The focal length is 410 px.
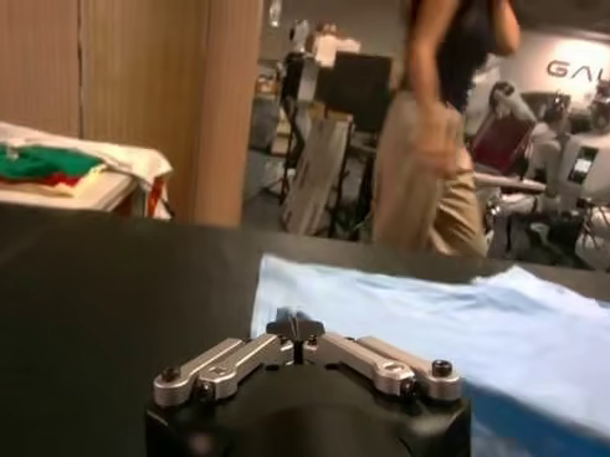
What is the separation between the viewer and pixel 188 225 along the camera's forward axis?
62.7 centimetres

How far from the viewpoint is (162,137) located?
5.934ft

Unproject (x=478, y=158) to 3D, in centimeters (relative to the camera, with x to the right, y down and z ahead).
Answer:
(82.5, -33.4, 199.7)

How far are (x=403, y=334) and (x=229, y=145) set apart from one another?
130.9cm

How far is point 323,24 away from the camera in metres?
6.944

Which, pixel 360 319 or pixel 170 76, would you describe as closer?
pixel 360 319

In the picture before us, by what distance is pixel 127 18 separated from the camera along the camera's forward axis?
1.554 m

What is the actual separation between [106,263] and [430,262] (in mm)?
473

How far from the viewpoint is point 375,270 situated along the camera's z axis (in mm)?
594

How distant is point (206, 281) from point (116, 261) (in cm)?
11.6

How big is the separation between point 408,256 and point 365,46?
698.3 centimetres

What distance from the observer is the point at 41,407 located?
0.890 feet

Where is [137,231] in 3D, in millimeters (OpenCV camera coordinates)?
(-243, 4, 575)

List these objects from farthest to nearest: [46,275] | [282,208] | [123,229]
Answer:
[282,208]
[123,229]
[46,275]

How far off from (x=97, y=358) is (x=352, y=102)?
214.5 centimetres

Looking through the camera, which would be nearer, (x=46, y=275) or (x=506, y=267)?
(x=46, y=275)

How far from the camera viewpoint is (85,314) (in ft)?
1.237

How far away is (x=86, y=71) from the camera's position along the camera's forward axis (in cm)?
153.6

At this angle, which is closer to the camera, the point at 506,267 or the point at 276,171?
the point at 506,267

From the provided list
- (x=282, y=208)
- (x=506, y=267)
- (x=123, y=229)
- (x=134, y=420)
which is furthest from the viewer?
(x=282, y=208)

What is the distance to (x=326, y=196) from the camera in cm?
263.5

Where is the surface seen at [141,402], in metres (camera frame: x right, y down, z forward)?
(-0.122, 0.129, 0.293)

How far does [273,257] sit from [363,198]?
1.957m
